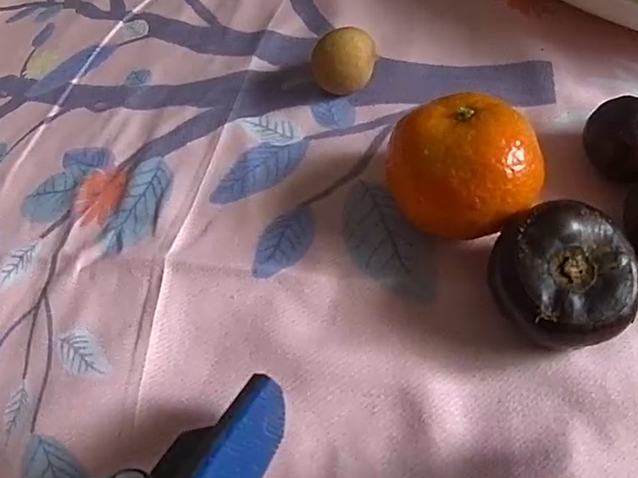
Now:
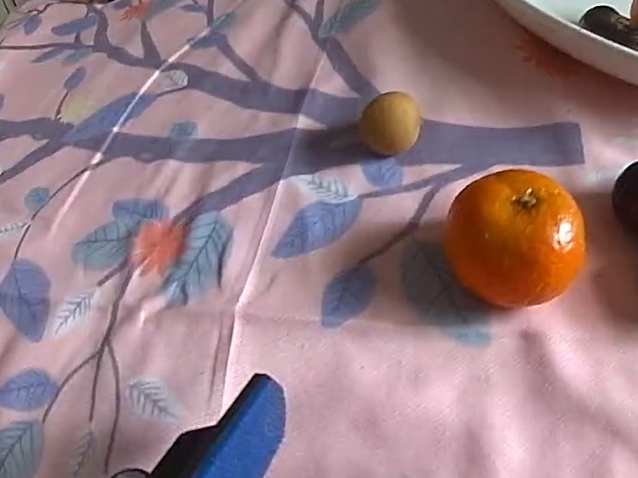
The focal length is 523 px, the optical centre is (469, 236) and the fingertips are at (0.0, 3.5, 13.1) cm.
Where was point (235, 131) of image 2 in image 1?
[188, 76]
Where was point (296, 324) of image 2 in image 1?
[227, 273]
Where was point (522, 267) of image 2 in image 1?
[463, 192]
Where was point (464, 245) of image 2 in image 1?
[405, 173]
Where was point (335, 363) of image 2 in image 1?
[265, 315]
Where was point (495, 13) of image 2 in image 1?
out of view
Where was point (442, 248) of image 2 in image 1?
[388, 187]
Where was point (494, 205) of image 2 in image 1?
[431, 121]
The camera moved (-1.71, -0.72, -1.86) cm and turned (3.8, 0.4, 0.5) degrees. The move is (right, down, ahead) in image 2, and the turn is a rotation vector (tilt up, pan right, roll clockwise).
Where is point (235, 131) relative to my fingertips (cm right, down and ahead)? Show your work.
Match in image 1: (188, 76)
Lens distortion: too large to triangulate
Estimated depth ≈ 21.4 cm
Right of the camera ≈ -10.4 cm
Down from the camera ≈ -4.7 cm
From the fingertips = (right, down, depth) - fingertips = (-10.4, -4.7, 21.4) - (0.0, 3.5, 13.1) = (-10.4, -8.2, 8.3) cm
Between the fingers? no
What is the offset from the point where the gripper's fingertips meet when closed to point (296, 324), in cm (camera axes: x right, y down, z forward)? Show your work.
Match in image 1: (227, 273)
Lens distortion: too large to triangulate
Estimated depth ≈ 16.1 cm
Right of the camera ≈ -5.6 cm
Down from the camera ≈ 2.8 cm
From the fingertips = (right, down, depth) - fingertips = (-5.6, 2.8, 16.1) - (0.0, 3.5, 13.1) = (-5.6, -0.7, 3.0) cm
Between the fingers? no
